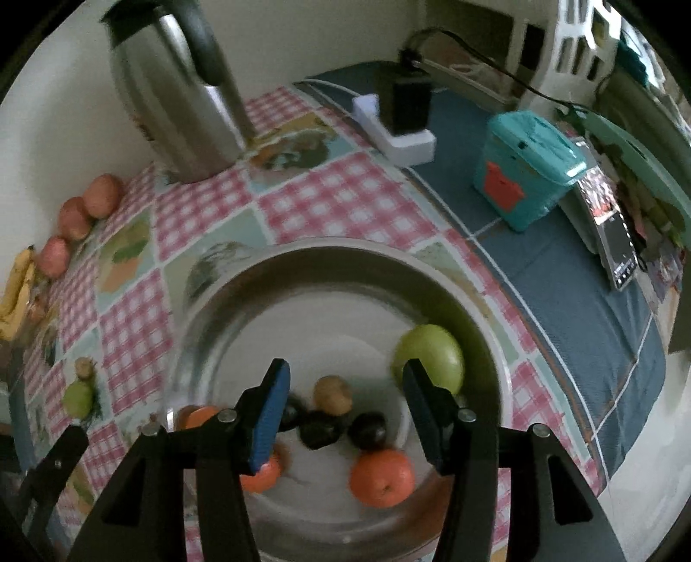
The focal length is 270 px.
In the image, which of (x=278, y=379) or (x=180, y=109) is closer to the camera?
(x=278, y=379)

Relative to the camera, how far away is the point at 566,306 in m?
0.172

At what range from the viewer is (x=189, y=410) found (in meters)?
0.160

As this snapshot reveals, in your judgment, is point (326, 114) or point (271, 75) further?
point (271, 75)

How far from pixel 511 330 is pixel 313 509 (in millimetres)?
196

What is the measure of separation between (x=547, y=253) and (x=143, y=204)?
1.569 ft

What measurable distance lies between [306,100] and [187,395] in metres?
0.385

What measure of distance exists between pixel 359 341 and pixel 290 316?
0.054 m

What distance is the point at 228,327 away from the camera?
0.185m

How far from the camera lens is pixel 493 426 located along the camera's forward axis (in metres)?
0.064

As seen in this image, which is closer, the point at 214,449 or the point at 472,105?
the point at 214,449

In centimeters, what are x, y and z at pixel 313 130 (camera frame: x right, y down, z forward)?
(-3.7, -19.8, 26.9)

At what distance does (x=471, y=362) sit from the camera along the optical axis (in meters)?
0.151

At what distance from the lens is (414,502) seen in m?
0.135

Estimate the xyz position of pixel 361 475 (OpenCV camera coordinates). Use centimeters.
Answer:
(1.0, 10.3, 12.8)

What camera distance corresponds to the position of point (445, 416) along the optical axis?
75 millimetres

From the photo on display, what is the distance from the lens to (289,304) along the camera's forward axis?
19.3 cm
